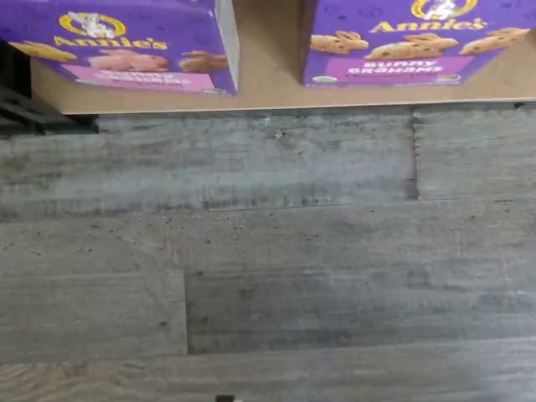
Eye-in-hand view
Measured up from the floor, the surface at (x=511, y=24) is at 21.1cm.
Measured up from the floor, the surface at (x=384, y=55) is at 16.1cm.
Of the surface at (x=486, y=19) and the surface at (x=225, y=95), the surface at (x=486, y=19) is higher.
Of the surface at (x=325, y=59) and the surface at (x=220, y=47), the surface at (x=325, y=59) is lower.
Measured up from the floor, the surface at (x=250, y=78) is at 7.1cm.
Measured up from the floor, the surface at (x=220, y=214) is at 0.0cm.
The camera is 51.2cm above the floor.
